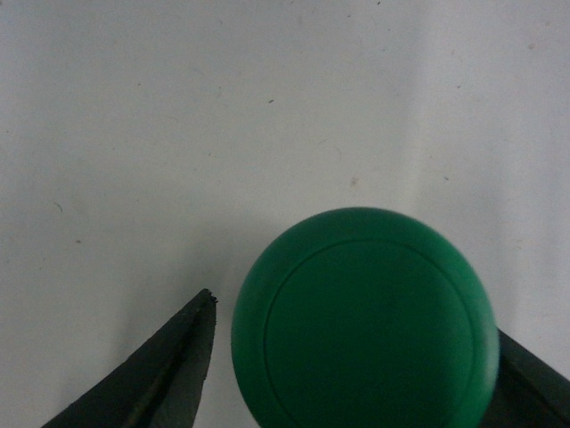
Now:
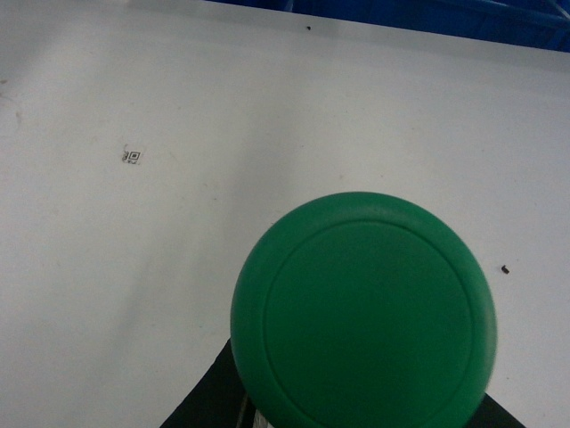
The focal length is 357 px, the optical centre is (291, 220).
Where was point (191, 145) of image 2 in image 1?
[29, 103]
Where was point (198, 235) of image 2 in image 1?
[42, 334]
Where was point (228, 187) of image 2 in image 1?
[108, 211]
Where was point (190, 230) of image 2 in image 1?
[25, 321]
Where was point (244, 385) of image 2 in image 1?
on the gripper
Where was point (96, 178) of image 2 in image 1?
out of view
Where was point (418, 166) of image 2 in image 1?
[532, 146]
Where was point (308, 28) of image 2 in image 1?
out of view
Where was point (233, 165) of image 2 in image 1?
[120, 153]
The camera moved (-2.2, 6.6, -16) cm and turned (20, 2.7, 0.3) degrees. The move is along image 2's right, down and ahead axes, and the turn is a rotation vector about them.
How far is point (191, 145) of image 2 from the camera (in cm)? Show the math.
Match in image 1: (29, 103)
Lens distortion: small
Corrected for the turn = (29, 103) rotated by (-20, -2.7, -0.3) degrees = (16, 231)
Disparity in x = 16 - 191 = -175 px
Pixels from centre = 16 - 291 = -275 px
Depth = (focal length · move right - pixels from centre · move ahead) / disparity = (357 · (-2.2) - (-275) · (-16)) / (-175) = (-785.4 - 4400) / (-175) = -5185.4 / (-175) = 29.6 cm
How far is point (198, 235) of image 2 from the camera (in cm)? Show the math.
Match in image 1: (42, 334)
Lens distortion: small
Corrected for the turn = (42, 334) rotated by (-20, -2.7, -0.3) degrees = (-40, 507)
Disparity in y = 507 - 235 = 272 px
Pixels from centre = 507 - 220 = 287 px
Depth = (focal length · move down - pixels from centre · move ahead) / disparity = (357 · 6.6 - 287 · (-16)) / 272 = (2356.2 - (-4592)) / 272 = 6948.2 / 272 = 25.5 cm
